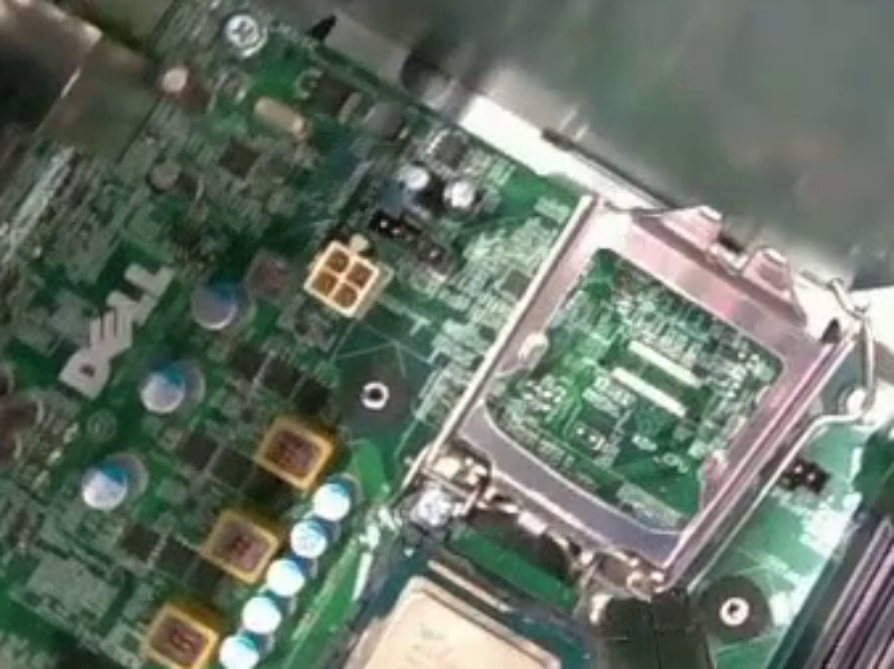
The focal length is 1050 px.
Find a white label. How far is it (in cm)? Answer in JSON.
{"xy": [88, 374], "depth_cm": 18.6}
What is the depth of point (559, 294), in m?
0.19
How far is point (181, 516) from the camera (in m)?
0.18
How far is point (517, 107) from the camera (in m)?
0.20
